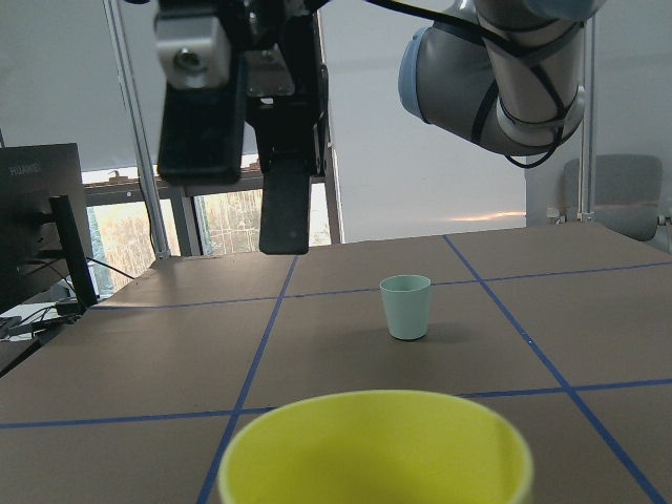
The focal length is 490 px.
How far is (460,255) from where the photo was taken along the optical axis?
45.32 inches

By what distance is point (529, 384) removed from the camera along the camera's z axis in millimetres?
601

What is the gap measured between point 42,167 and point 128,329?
0.501 metres

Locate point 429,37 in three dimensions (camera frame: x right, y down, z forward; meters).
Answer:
(0.078, -0.180, 0.405)

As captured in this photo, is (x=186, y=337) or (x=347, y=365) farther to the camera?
(x=186, y=337)

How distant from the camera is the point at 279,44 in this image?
0.166 meters

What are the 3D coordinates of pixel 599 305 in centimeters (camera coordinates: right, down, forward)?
(43.7, 8.5, 80.9)

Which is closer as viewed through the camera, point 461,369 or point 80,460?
point 80,460

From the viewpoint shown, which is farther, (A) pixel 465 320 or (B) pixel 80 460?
(A) pixel 465 320

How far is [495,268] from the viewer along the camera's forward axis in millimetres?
1042

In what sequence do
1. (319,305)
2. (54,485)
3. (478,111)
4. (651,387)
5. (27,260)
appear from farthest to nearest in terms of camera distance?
(27,260) → (319,305) → (651,387) → (54,485) → (478,111)

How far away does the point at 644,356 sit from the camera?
63.9 centimetres

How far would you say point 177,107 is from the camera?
0.442 feet

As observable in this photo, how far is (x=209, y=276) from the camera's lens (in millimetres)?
1175

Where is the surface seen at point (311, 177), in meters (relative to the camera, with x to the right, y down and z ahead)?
(-0.012, -0.036, 0.231)

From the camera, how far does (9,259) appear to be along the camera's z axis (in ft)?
3.223

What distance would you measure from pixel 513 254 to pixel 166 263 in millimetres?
897

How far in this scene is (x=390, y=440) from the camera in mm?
178

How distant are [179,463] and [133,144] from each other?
99.5 cm

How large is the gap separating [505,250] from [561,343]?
0.495 meters

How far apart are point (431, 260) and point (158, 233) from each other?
74.8cm

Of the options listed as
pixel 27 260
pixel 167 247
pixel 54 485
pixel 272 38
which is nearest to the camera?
pixel 272 38

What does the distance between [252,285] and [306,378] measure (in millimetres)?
453
